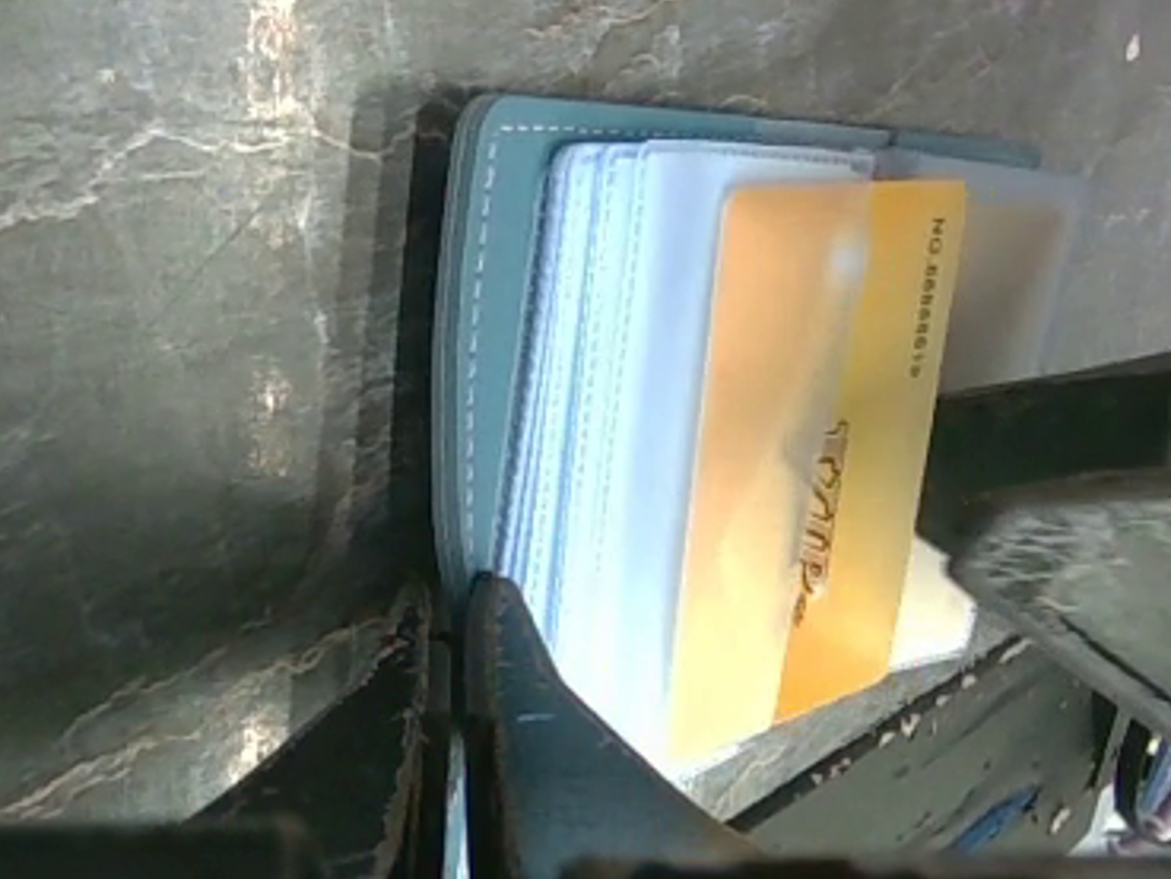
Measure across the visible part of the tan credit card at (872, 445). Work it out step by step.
Physical span ≈ 8.4 cm
Edge pixels: (831, 698), (915, 181)
Apparent span = √((915 - 831)² + (698 - 181)²) = 524 px
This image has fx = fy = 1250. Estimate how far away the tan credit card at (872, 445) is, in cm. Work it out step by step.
Distance = focal length · physical span / apparent span = 1250 · 8.4 / 524 = 20.0 cm
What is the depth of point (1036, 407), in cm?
20.5
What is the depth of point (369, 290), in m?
0.136
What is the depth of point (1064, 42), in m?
0.244
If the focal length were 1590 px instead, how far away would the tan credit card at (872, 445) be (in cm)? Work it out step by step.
Distance = focal length · physical span / apparent span = 1590 · 8.4 / 524 = 25.5 cm
